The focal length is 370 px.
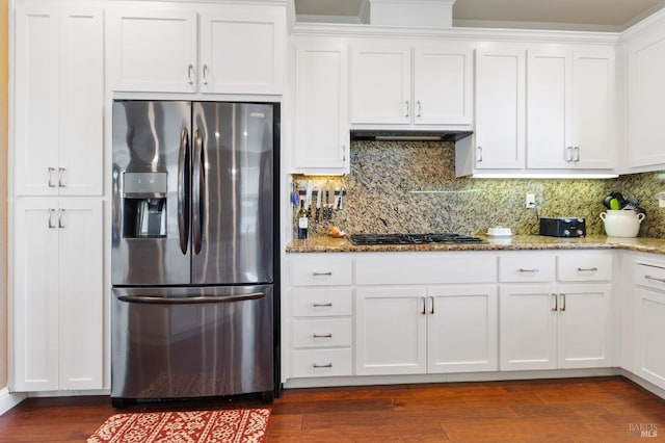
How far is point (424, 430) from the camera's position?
6.28 feet

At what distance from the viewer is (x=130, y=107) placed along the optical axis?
80.7 inches

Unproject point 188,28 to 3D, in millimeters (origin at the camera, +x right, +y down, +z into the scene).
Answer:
(-830, -1112, 2123)

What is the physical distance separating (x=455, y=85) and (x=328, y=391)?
2210 mm

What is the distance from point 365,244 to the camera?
92.1 inches

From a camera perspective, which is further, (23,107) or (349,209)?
(349,209)

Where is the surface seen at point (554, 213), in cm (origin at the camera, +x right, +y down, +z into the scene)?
(182, -6, 301)

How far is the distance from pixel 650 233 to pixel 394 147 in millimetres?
2039

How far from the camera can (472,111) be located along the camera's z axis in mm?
2590

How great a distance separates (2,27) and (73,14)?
37 centimetres

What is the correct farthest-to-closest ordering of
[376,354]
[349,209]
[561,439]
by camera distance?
[349,209] → [376,354] → [561,439]

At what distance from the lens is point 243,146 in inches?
82.3

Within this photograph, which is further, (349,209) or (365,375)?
(349,209)

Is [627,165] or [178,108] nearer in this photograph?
[178,108]

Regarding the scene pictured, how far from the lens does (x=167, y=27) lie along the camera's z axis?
2117 millimetres

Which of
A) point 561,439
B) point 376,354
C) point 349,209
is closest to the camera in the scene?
point 561,439

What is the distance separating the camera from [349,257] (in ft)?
7.44

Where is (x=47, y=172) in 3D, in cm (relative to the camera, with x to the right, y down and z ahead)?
(-162, -28, 209)

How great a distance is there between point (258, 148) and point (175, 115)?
1.61 feet

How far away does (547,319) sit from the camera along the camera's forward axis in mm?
2354

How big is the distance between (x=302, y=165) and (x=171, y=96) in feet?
2.94

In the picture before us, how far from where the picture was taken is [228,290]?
6.88 feet

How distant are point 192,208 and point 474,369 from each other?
1.98 metres
